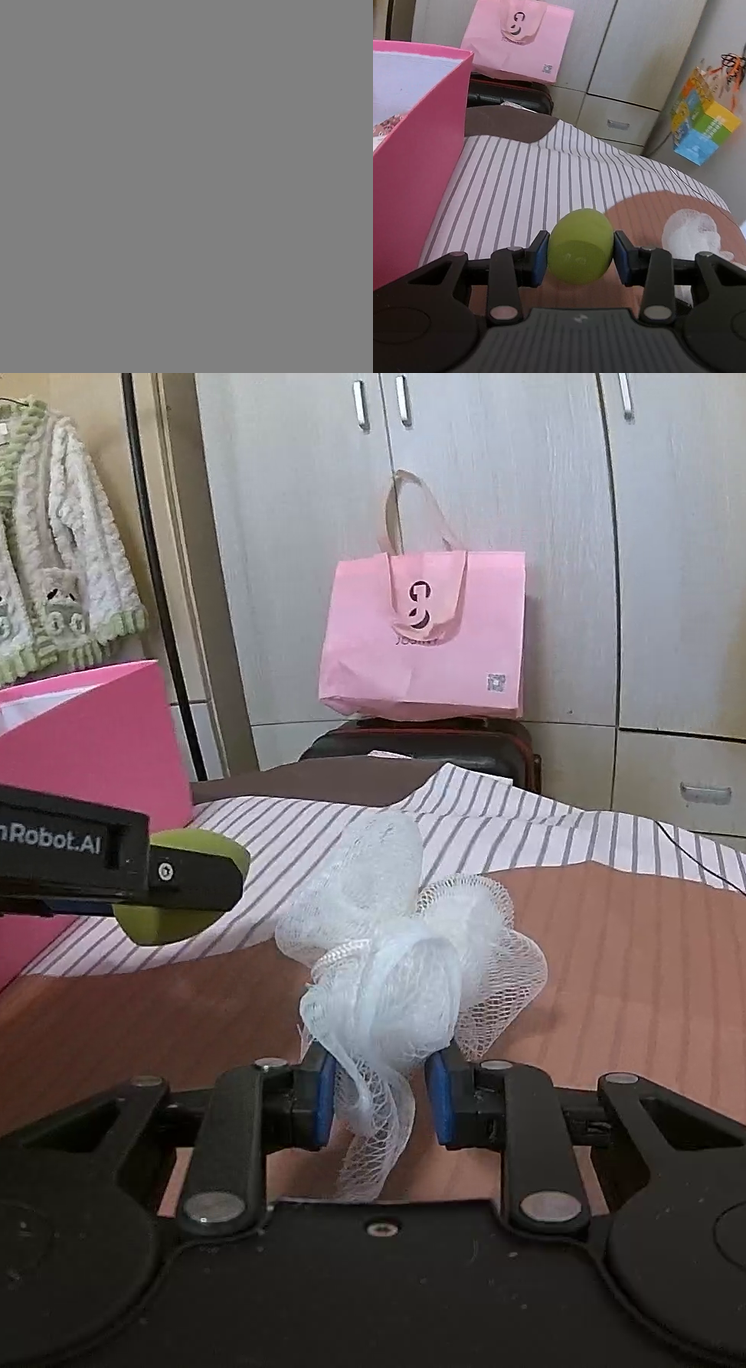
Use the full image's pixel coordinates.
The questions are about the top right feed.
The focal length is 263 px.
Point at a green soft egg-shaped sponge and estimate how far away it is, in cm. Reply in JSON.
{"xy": [580, 247], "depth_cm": 12.5}
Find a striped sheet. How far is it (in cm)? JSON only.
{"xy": [519, 177], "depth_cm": 26.6}
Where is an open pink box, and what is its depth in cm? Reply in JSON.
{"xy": [401, 184], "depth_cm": 11.5}
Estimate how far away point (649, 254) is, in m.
0.107
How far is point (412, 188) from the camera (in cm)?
13.4
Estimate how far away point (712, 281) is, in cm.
7.2
